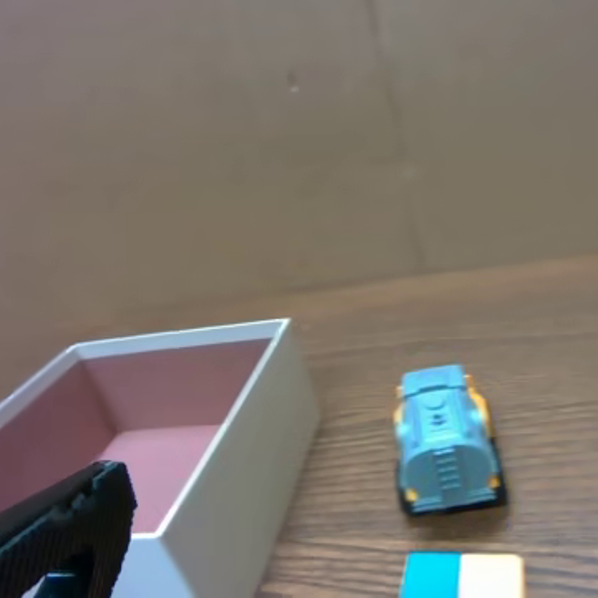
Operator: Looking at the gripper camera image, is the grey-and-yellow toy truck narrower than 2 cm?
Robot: No
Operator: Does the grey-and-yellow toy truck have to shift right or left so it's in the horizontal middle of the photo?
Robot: Left
